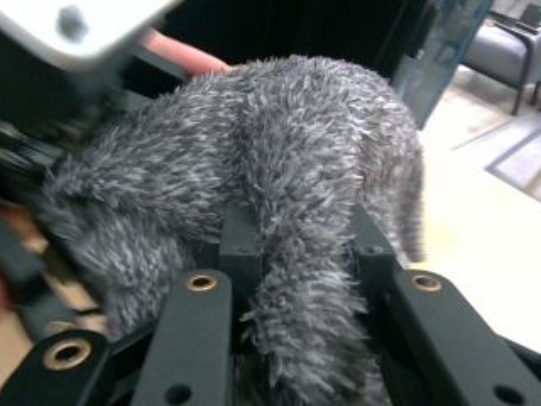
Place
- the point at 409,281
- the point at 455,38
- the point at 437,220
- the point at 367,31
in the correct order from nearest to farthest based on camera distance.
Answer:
the point at 409,281
the point at 437,220
the point at 367,31
the point at 455,38

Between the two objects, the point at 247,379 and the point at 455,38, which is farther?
the point at 455,38

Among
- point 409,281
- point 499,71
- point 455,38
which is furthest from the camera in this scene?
point 499,71

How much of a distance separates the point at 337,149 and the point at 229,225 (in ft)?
0.103

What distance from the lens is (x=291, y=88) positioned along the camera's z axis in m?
0.097

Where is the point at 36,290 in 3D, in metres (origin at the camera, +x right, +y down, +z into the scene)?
(-0.060, 0.022, 0.092)

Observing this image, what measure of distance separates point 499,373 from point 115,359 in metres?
0.058

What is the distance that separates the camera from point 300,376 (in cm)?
7.0

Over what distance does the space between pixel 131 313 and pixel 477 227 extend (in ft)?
1.276

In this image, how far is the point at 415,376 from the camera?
0.062 metres

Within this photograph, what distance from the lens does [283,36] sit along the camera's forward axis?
140.2cm

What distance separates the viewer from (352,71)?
112 mm

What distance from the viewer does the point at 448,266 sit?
1.082 feet

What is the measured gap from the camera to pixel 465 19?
1.601 meters

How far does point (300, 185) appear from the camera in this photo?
0.085 m

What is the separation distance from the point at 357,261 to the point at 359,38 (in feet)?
4.720

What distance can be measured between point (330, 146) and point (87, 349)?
65 millimetres

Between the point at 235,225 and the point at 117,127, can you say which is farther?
the point at 117,127

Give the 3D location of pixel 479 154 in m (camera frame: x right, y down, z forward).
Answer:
(1.123, -0.260, 1.997)

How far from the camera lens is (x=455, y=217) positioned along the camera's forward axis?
392mm

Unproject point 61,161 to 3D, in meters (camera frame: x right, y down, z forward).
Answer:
(-0.062, -0.012, 0.108)

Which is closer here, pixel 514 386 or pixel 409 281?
pixel 514 386

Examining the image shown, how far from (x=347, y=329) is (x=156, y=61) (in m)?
0.110
